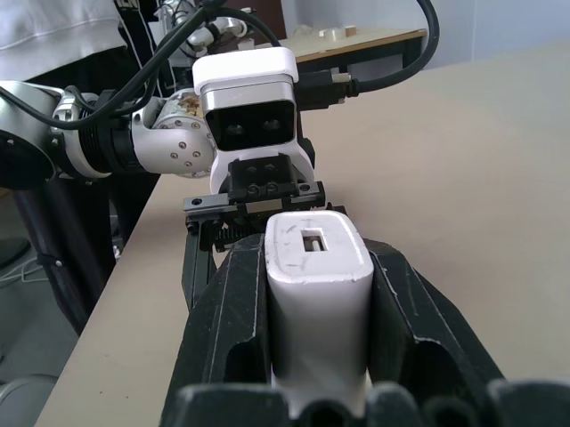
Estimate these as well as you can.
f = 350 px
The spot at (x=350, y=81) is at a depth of 175 millimetres.
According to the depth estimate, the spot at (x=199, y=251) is 174 millimetres from the camera.
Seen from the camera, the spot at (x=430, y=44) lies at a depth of 195 millimetres.
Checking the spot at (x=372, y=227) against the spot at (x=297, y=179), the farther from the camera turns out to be the spot at (x=372, y=227).
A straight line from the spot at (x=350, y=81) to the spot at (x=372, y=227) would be 110 millimetres long.
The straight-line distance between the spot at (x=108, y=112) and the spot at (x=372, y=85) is 166 millimetres.
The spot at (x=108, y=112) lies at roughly 227 millimetres from the camera.
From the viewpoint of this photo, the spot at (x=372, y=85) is 179 millimetres away.
